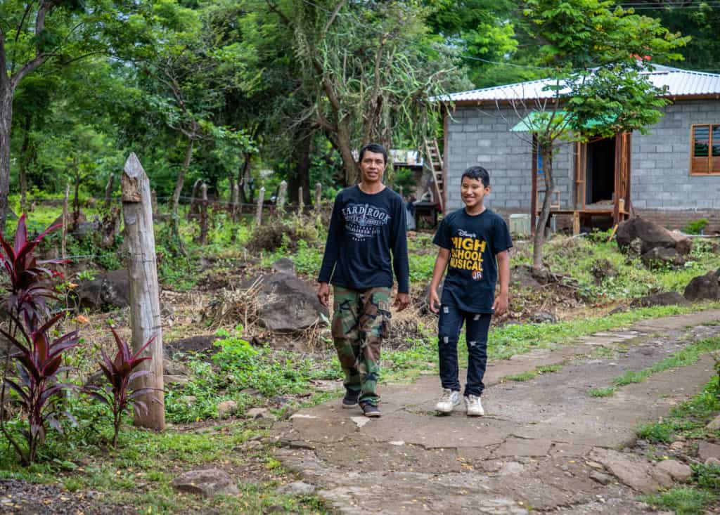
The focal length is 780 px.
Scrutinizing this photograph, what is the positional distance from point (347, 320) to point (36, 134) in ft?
49.4

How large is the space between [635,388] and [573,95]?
8.91 metres

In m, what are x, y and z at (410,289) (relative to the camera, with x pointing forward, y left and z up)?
(12.21, -0.80, -0.50)

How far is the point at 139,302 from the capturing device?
5.11 m

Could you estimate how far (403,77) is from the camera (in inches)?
656

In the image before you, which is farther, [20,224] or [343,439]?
[343,439]

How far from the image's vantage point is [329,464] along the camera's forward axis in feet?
14.8

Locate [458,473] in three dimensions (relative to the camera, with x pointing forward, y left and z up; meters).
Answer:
(4.29, -0.55, -1.20)

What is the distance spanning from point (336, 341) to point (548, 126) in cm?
966

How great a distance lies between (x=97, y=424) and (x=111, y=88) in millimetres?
11502

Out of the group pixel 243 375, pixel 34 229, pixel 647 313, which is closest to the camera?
pixel 243 375

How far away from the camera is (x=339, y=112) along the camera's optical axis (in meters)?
16.5

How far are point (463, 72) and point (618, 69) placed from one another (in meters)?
9.91

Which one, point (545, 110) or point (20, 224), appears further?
point (545, 110)

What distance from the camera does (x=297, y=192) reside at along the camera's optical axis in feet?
83.1

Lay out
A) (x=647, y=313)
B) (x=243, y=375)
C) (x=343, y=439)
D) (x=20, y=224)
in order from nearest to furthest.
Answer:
(x=20, y=224), (x=343, y=439), (x=243, y=375), (x=647, y=313)

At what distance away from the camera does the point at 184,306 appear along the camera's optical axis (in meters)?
11.3

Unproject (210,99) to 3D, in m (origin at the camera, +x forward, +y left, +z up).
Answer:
(20.25, 3.90, 4.13)

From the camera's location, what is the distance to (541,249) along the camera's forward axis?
14250 mm

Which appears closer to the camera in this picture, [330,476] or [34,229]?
[330,476]

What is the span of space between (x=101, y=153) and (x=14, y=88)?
720 inches

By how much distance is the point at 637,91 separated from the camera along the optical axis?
45.6 feet

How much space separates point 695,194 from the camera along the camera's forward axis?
65.7ft
